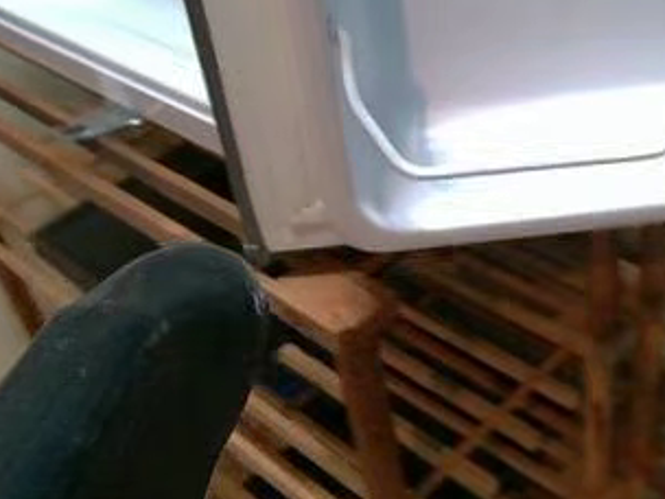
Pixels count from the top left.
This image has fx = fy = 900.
The surface at (447,421) is how far from the camera?
(a) 38.7 cm (b) 89.6 cm (c) 58.9 cm (d) 136.3 cm
c
The surface at (390,173) is how far from the camera?
(a) 32.2 cm (b) 46.9 cm (c) 22.1 cm (d) 15.2 cm
a
The surface at (410,36) is how far from the camera?
(a) 18.5 cm (b) 33.7 cm
b
The surface at (57,149) is how far from the camera?
(a) 100.2 cm (b) 55.7 cm (c) 31.0 cm (d) 180.2 cm
b
The surface at (467,3) is how far from the camera?
(a) 19.9 cm (b) 32.8 cm
b
